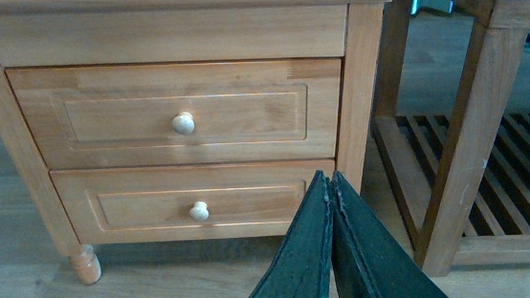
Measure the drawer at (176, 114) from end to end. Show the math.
Actual span ~ 37.4 cm
Opposite edges: (25, 119), (337, 109)
Span in pixels = sqrt((337 - 25)**2 + (119 - 109)**2) = 312 px
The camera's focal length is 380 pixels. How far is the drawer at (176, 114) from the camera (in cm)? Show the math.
Depth = focal length * actual span / span in pixels = 380 * 37.4 / 312 = 45.6 cm
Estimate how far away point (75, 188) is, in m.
0.512
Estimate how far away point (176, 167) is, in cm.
50.3
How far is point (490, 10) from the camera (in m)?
0.406
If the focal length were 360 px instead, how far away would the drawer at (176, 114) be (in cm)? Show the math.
Depth = focal length * actual span / span in pixels = 360 * 37.4 / 312 = 43.2 cm
